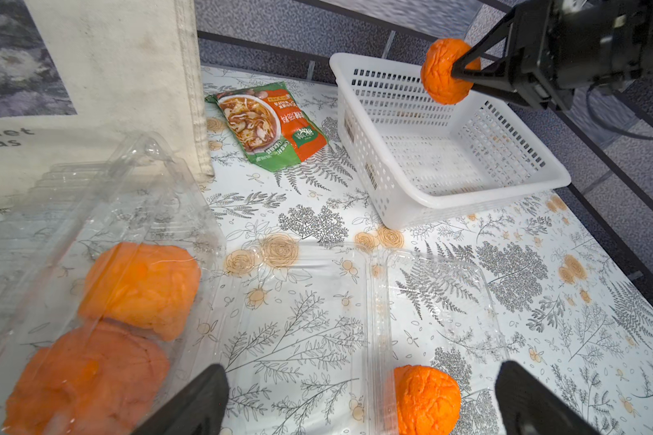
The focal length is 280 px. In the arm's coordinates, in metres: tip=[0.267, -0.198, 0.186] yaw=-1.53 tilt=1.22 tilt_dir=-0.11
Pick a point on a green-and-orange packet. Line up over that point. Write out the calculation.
Green-and-orange packet: at (279, 138)
Where the gripper would land: (281, 431)
Gap right in the image ≈ -0.060 m
Gap up in the image ≈ 0.309 m
Image right, in the arm's axes = (cos(yaw), sin(yaw)) = (cos(-1.53), sin(-1.53)) = (0.041, -0.999)
Image up, in the arm's axes = (-sin(yaw), cos(yaw)) = (0.999, 0.041)
Move = gap right · image right + gap up · image up = -0.060 · (0.041, -0.999) + 0.309 · (0.999, 0.041) = (0.306, 0.073) m
Target = tip + move = (0.267, -0.198) + (0.306, 0.073) = (0.573, -0.125) m
Length of the move = √(0.306² + 0.073²) = 0.315 m
Lined up already (within 0.02 m)? 0.315 ≥ 0.02, so no
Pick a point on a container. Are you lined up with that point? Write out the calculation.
Container: at (36, 304)
Where the gripper would land: (281, 431)
Gap right in the image ≈ -0.123 m
Gap up in the image ≈ 0.026 m
Image right, in the arm's axes = (cos(yaw), sin(yaw)) = (cos(-1.53), sin(-1.53)) = (0.041, -0.999)
Image up, in the arm's axes = (-sin(yaw), cos(yaw)) = (0.999, 0.041)
Move = gap right · image right + gap up · image up = -0.123 · (0.041, -0.999) + 0.026 · (0.999, 0.041) = (0.021, 0.124) m
Target = tip + move = (0.267, -0.198) + (0.021, 0.124) = (0.288, -0.074) m
Length of the move = √(0.021² + 0.124²) = 0.126 m
Lined up (within 0.02 m)? 0.126 ≥ 0.02, so no
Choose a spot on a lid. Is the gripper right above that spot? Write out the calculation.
Lid: at (441, 332)
Where the gripper would land: (281, 431)
Gap right in the image ≈ 0.165 m
Gap up in the image ≈ 0.090 m
Image right, in the arm's axes = (cos(yaw), sin(yaw)) = (cos(-1.53), sin(-1.53)) = (0.041, -0.999)
Image up, in the arm's axes = (-sin(yaw), cos(yaw)) = (0.999, 0.041)
Move = gap right · image right + gap up · image up = 0.165 · (0.041, -0.999) + 0.090 · (0.999, 0.041) = (0.097, -0.161) m
Target = tip + move = (0.267, -0.198) + (0.097, -0.161) = (0.364, -0.359) m
Length of the move = √(0.097² + (-0.161)²) = 0.188 m
Lined up (within 0.02 m)? 0.188 ≥ 0.02, so no
